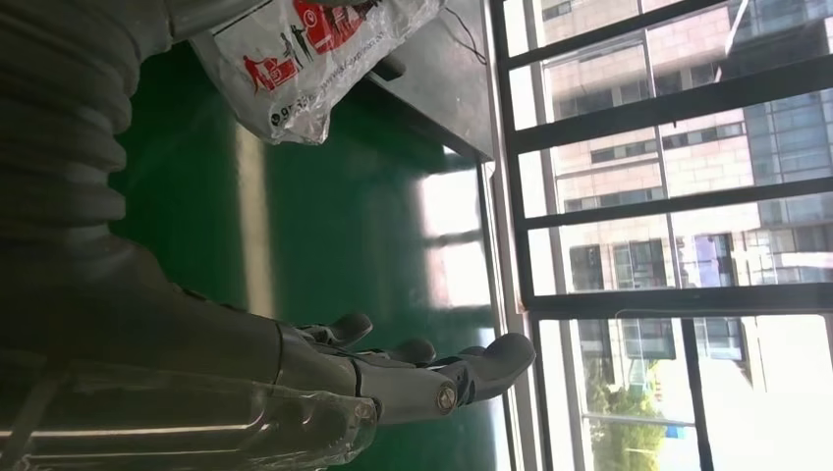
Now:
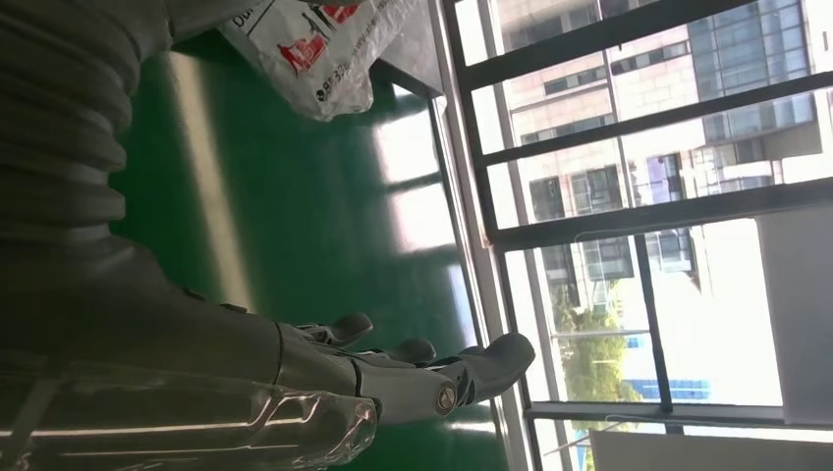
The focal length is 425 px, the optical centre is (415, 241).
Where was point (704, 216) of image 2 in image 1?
[759, 303]
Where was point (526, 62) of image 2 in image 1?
[574, 130]
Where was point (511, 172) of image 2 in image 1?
[552, 237]
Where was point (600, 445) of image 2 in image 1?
out of view
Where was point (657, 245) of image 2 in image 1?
[703, 328]
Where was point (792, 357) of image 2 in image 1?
out of view
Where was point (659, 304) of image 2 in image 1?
[704, 394]
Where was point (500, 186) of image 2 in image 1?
[539, 251]
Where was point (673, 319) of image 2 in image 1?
[719, 412]
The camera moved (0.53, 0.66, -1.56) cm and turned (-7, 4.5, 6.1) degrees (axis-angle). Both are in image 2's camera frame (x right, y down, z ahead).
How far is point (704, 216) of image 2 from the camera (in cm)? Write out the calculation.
Match in image 1: (759, 303)
Lens distortion: small
Corrected for the turn = (759, 303) rotated by (7, -4.5, -6.1) degrees = (707, 216)
Parallax in x = 707 - 704 = 3 px, too small to triangulate
Depth ≈ 224.5 cm
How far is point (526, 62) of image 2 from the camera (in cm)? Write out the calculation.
Match in image 1: (574, 130)
Lens distortion: small
Corrected for the turn = (574, 130) rotated by (7, -4.5, -6.1) degrees = (527, 61)
Parallax in x = 527 - 526 = 1 px, too small to triangulate
Depth ≈ 285.1 cm
